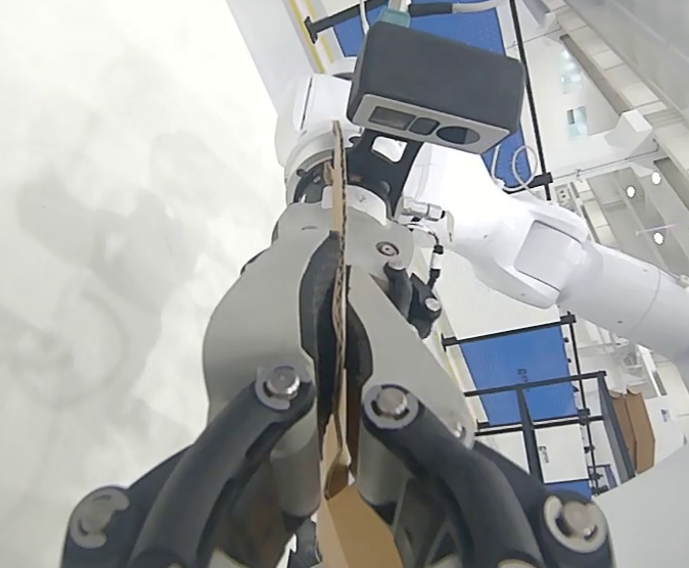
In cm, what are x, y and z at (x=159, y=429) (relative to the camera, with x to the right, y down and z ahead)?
(-13.3, 10.5, 35.1)

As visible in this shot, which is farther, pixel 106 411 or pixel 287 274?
pixel 106 411

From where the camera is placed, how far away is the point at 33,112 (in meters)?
0.294

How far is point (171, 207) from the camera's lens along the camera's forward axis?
411 mm

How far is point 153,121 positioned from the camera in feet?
1.340

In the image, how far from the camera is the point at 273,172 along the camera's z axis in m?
0.628

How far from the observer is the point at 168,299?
0.386 meters

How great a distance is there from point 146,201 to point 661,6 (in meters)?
6.498

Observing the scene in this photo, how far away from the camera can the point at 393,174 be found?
0.281 meters

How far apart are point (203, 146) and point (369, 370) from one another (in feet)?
1.421

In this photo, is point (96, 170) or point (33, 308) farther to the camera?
point (96, 170)

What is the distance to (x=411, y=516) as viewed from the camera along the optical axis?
84 mm

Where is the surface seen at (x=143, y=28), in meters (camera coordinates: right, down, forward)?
(-0.176, -0.225, 0.416)

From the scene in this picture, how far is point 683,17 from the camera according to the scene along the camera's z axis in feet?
15.632

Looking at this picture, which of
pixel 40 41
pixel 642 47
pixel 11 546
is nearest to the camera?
pixel 11 546

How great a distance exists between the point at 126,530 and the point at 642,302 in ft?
1.756

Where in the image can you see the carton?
(335, 204)

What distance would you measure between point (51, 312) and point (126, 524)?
255 millimetres
